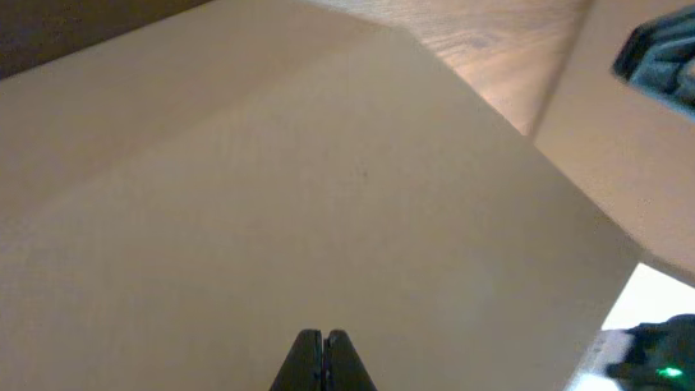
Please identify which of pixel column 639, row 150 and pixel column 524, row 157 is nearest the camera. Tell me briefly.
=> pixel column 524, row 157
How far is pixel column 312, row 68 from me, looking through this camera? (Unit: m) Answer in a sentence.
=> The camera is 0.155 m from pixel column 312, row 68.
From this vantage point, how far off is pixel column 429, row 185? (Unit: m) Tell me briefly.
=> 0.135 m.
